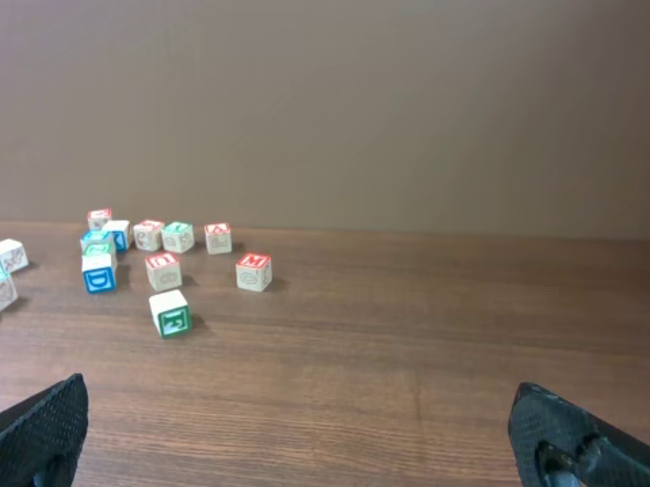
Q1. If I'm looking through this camera, how far away is point (398, 386)? In millimetres, please.
A1. 360

Q2. What's the distance between point (291, 77) and point (23, 123)? In millimetres, please.
A2. 381

Q3. distance from camera to point (385, 153)? In millimetres, please.
A3. 589

Q4. Where along the depth axis is point (291, 77), counting from the camera? In millimetres, please.
A4. 549

